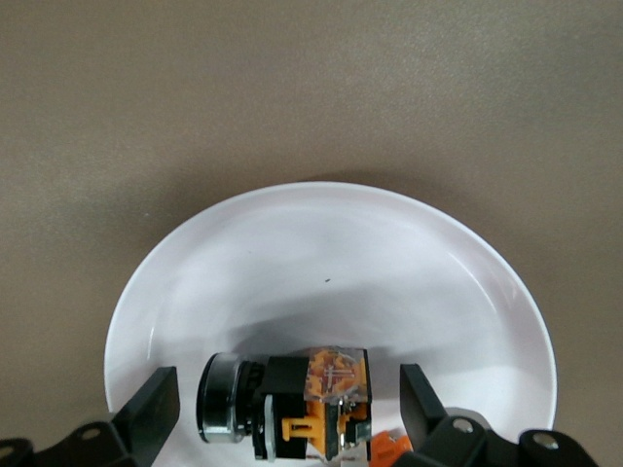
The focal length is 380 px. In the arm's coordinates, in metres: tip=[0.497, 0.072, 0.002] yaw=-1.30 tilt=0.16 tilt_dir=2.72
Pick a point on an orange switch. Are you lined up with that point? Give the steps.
Orange switch: at (312, 403)
Going straight down, the gripper lands at: (288, 372)
Error right in the image ≈ 0.013 m
Error up in the image ≈ 0.002 m
Image right, in the arm's axes = (cos(yaw), sin(yaw)) = (cos(-1.30), sin(-1.30)) = (0.267, -0.964)
Image up, in the arm's axes = (-sin(yaw), cos(yaw)) = (0.964, 0.267)
Move = error right · image right + error up · image up = 0.013 · (0.267, -0.964) + 0.002 · (0.964, 0.267) = (0.005, -0.012) m
Goal = tip + move = (0.497, 0.072) + (0.005, -0.012) = (0.502, 0.060) m
Length of the move = √(0.005² + (-0.012)²) = 0.013 m
Lined up (within 0.02 m)? 0.013 < 0.02, so yes
